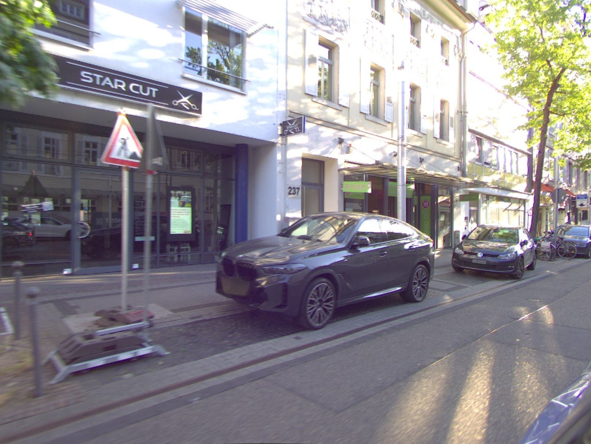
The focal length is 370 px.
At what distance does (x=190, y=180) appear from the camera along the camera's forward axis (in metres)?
14.6

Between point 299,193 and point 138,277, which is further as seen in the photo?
point 299,193

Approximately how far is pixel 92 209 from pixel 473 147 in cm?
1975

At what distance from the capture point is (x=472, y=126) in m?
20.9

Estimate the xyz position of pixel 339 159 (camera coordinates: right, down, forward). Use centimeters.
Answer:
(151, -211, 1299)

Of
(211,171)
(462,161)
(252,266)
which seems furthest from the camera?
(462,161)

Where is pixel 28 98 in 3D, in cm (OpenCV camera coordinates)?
(-262, -116, 340)

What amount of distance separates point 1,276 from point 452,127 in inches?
770

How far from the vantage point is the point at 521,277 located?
10.8 m

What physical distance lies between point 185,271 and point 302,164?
218 inches

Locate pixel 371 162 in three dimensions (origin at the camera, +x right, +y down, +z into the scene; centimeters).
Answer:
(245, -186, 1204)

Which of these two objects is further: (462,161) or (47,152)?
(462,161)

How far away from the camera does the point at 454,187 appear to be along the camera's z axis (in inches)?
775

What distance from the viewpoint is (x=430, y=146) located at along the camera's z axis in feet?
57.0

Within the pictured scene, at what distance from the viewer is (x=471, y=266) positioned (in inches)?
436

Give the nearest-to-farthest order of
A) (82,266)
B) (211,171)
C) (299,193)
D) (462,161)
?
1. (82,266)
2. (211,171)
3. (299,193)
4. (462,161)

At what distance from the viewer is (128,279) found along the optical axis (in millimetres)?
8057

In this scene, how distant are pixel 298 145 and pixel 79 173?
6.25 m

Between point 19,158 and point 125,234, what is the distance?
9.28ft

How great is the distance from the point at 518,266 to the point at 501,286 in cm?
196

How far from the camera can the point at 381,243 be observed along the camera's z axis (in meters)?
6.55

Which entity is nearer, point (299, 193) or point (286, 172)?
point (286, 172)

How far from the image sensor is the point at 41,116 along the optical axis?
790 cm
